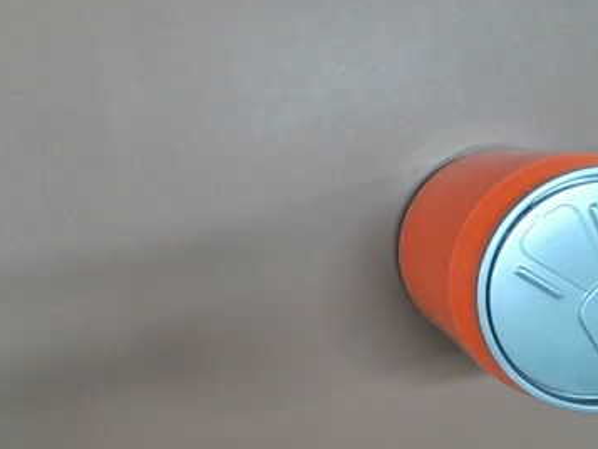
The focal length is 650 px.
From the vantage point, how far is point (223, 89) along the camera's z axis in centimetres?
60.9

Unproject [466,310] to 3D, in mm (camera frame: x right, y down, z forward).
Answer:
(114, 60, 456)

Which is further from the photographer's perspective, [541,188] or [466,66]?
[466,66]

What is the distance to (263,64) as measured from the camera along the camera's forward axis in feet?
1.998

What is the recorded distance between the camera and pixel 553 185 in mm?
433

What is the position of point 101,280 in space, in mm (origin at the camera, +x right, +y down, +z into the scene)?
(-195, 55, 624)

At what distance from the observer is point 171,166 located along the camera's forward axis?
0.615 metres

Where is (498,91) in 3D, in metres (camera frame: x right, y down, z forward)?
(0.185, -0.124, 0.627)

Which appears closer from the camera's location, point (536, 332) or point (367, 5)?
point (536, 332)

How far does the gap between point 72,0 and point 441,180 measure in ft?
1.230

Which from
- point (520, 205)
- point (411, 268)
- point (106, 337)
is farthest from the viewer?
point (106, 337)

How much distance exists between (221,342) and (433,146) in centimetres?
27.9

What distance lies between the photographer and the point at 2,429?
2.088ft

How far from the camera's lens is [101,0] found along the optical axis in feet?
1.939

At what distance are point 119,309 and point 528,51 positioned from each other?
460mm

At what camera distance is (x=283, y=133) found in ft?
2.028

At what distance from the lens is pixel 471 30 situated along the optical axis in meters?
0.618

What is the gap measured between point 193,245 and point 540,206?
0.324 m

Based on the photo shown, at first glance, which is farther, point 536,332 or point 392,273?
point 392,273

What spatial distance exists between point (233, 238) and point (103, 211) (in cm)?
12.9

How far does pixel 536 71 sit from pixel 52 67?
45.4 centimetres

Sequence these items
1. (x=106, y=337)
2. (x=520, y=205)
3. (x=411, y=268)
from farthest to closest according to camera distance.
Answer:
1. (x=106, y=337)
2. (x=411, y=268)
3. (x=520, y=205)

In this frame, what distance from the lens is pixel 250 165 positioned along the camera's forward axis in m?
0.620
